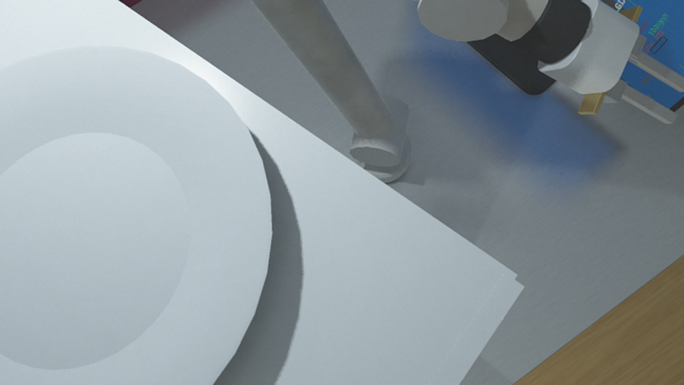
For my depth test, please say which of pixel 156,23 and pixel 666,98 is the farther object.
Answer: pixel 156,23
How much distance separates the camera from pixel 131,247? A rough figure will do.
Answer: 31 centimetres
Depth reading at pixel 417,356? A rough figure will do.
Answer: 28 centimetres
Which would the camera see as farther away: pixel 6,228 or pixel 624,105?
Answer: pixel 624,105
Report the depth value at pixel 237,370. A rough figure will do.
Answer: 29 centimetres
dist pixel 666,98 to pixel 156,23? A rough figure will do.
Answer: 93 centimetres
